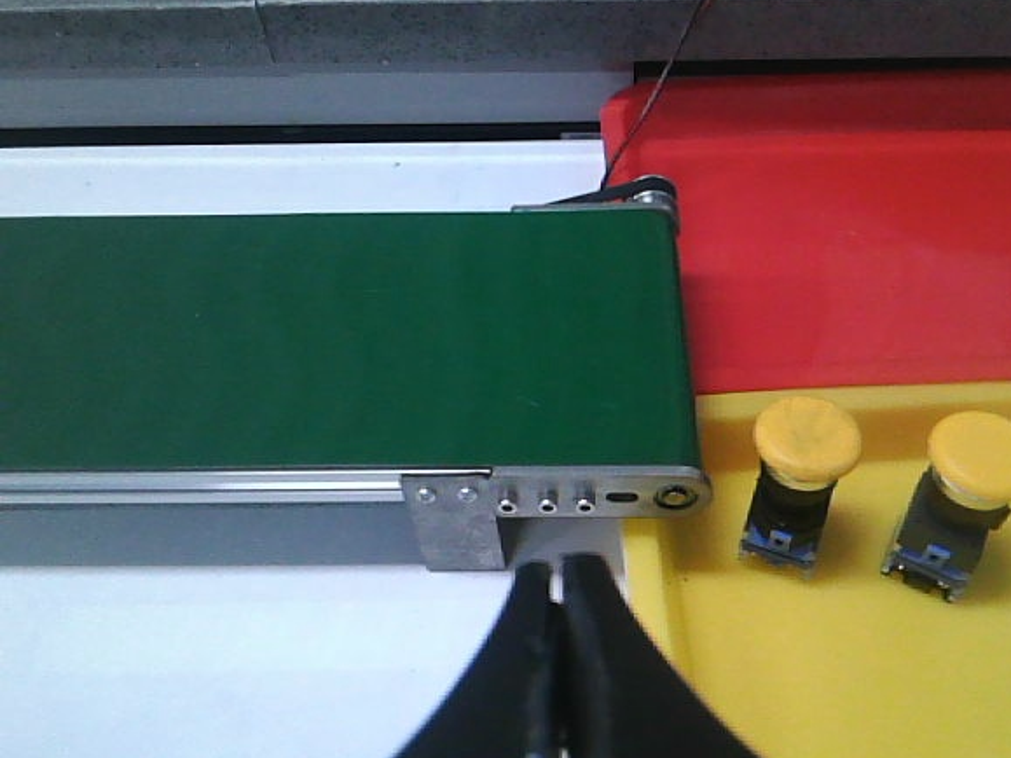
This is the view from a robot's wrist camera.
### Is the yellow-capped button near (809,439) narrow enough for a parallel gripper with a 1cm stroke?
No.

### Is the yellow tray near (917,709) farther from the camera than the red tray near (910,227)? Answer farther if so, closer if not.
Closer.

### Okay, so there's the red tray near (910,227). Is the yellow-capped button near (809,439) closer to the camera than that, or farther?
Closer.

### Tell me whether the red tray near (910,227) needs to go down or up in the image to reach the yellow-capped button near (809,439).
Down.

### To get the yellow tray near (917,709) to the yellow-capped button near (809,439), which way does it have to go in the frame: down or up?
Up.

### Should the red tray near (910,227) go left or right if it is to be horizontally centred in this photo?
Left.

